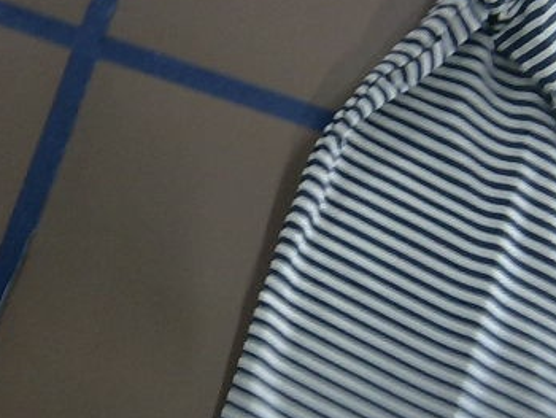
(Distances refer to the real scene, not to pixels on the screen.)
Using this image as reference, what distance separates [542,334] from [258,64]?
0.490ft

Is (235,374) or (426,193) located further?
(426,193)

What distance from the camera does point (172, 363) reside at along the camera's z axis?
0.842 ft

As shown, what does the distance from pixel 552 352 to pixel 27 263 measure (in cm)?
19.7

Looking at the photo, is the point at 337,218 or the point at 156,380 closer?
the point at 156,380

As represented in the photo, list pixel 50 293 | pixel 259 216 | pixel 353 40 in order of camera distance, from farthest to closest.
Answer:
pixel 353 40, pixel 259 216, pixel 50 293

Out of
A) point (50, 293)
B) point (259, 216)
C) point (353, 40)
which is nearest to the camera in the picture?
point (50, 293)

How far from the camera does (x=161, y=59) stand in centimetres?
27.9

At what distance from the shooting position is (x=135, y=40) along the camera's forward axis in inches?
10.99

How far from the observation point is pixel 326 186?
0.906ft

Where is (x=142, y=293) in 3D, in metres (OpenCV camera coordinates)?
(-0.048, 0.030, 0.259)

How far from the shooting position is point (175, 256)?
26.5 centimetres

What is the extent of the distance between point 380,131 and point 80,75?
0.12 metres

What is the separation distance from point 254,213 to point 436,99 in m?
0.09

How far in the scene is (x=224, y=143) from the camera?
27.8 centimetres

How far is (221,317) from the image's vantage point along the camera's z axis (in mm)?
264

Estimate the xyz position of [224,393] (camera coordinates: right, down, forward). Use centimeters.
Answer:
(-1.9, 6.5, 25.8)

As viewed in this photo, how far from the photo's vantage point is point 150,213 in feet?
0.87

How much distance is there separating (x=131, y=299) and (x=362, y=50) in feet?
0.44

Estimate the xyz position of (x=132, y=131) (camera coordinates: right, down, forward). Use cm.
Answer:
(-5.4, -2.9, 27.1)

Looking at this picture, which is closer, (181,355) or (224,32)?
(181,355)

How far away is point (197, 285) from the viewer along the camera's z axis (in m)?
0.26
